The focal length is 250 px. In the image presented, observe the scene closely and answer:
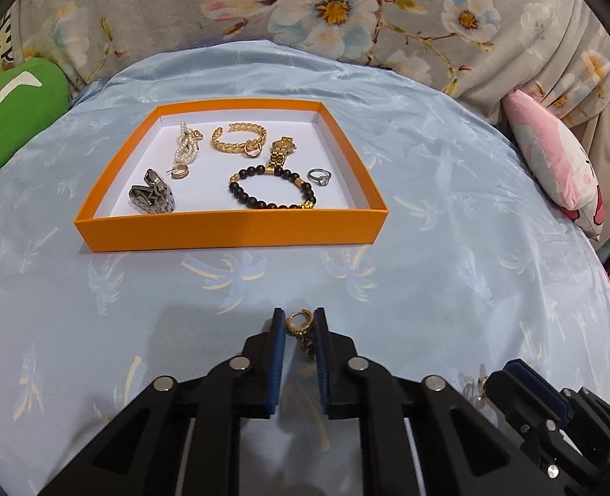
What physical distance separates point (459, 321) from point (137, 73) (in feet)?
2.02

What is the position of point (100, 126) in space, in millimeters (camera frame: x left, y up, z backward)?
(314, 189, -257)

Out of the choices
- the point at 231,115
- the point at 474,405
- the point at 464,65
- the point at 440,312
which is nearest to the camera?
the point at 474,405

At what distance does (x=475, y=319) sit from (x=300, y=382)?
12.8cm

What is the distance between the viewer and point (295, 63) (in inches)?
14.08

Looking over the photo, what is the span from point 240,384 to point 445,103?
0.66 metres

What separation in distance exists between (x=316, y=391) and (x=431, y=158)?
0.29 metres

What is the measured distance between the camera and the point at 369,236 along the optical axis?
167 millimetres

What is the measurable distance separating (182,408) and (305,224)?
4.61 inches

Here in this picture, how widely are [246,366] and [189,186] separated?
0.16 metres

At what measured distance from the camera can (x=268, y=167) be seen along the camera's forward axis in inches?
8.17

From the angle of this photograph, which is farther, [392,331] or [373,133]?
[373,133]

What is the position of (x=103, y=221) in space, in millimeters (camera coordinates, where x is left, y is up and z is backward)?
(123, 16, -117)

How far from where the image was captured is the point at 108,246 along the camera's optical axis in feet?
0.43

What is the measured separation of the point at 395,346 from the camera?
0.416 ft

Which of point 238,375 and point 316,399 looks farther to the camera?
point 316,399

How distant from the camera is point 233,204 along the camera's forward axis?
18.1 cm

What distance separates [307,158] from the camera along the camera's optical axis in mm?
236

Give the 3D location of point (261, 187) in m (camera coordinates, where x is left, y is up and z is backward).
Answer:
(0.035, 0.050, -0.199)

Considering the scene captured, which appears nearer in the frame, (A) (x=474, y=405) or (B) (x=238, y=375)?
(B) (x=238, y=375)

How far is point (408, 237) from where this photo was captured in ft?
0.61

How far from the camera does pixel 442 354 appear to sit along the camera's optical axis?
4.94 inches

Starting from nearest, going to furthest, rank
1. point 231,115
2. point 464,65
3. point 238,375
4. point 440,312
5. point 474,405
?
1. point 238,375
2. point 474,405
3. point 440,312
4. point 231,115
5. point 464,65
